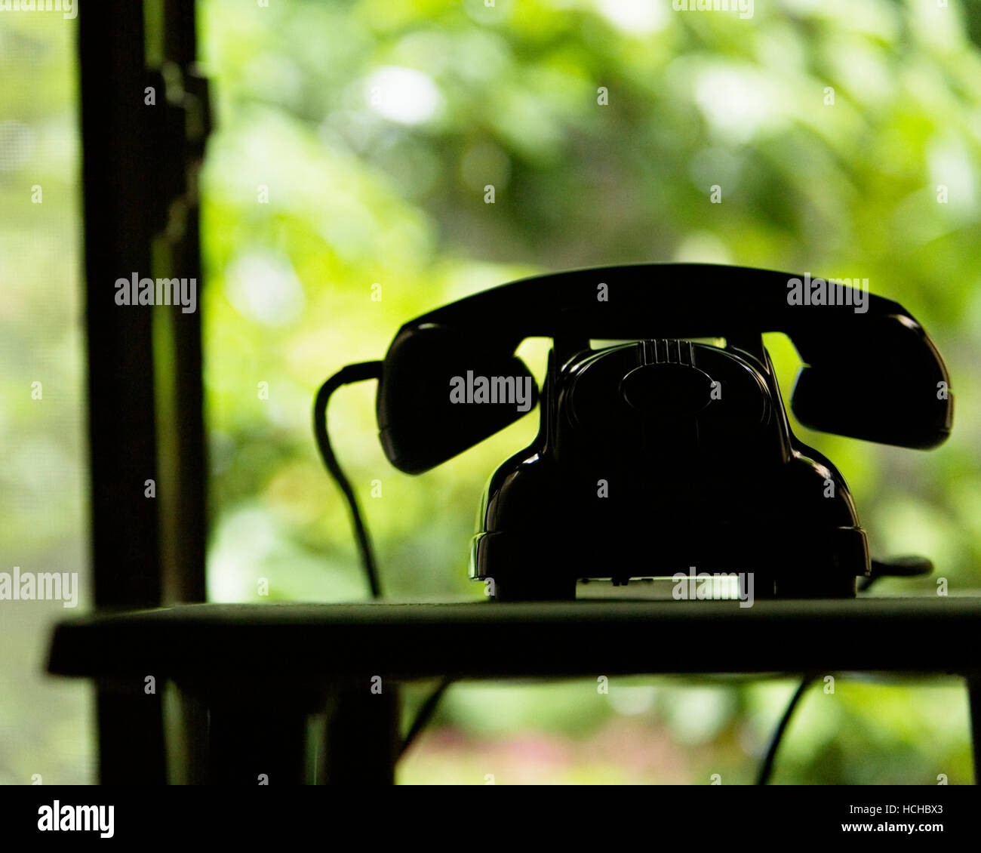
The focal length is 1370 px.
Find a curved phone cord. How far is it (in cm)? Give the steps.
Pixel: (357, 520)
Edges: (330, 379), (419, 732)
Apparent span = √((419 − 330)² + (732 − 379)²) = 364 px
Real span ≈ 16.2 cm
Depth = focal length × real span / apparent span = 1370 × 16.2 / 364 = 61.0 cm
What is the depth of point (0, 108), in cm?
72.6
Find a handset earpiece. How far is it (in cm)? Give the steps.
Pixel: (875, 382)
Edges: (801, 355), (951, 404)
Apparent span = √((951 − 801)² + (404 − 355)²) = 158 px
Real span ≈ 6.1 cm
Depth = focal length × real span / apparent span = 1370 × 6.1 / 158 = 52.9 cm
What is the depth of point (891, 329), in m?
0.523
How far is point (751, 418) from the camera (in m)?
0.502
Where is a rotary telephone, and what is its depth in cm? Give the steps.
Pixel: (662, 421)
Edges: (324, 431), (947, 426)
Apparent span = √((947 − 324)² + (431 − 426)²) = 623 px
Real span ≈ 23.4 cm
Depth = focal length × real span / apparent span = 1370 × 23.4 / 623 = 51.5 cm
